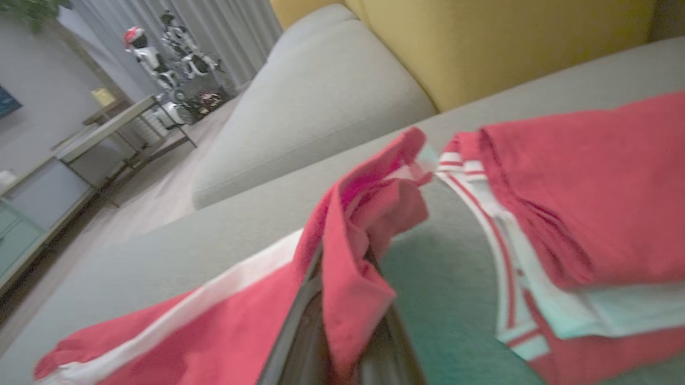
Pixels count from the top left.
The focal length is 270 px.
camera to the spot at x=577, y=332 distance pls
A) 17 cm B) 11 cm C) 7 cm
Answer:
B)
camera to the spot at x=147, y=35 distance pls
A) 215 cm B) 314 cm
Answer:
B)
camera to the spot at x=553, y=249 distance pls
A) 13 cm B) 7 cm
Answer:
A)
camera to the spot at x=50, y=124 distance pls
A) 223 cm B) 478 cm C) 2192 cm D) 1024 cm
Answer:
A)
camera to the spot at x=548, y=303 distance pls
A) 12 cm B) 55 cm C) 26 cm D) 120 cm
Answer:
A)
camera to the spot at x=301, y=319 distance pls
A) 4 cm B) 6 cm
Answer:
B)
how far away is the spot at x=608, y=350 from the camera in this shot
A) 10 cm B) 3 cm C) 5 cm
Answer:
A)
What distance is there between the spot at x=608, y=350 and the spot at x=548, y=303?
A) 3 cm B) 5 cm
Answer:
A)
